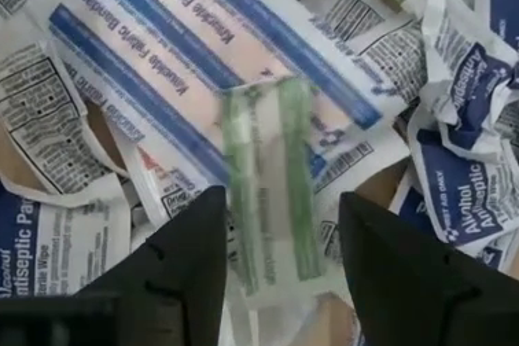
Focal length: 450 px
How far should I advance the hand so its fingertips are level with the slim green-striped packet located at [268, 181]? 10 millimetres.
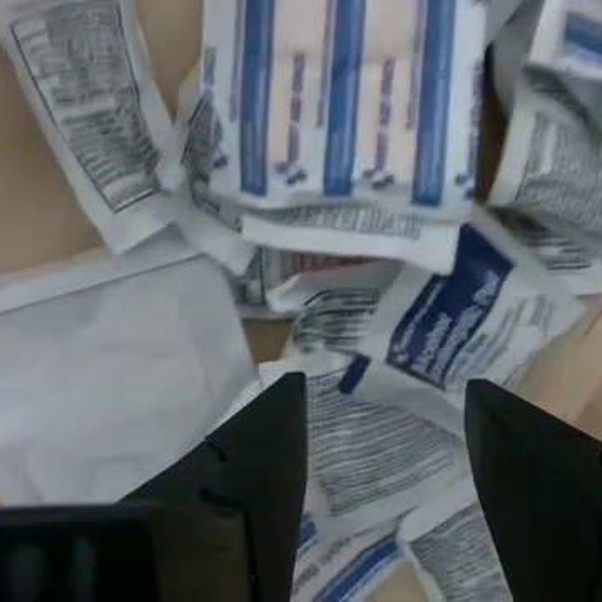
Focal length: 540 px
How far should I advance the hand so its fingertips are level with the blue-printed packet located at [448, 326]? 22 millimetres.
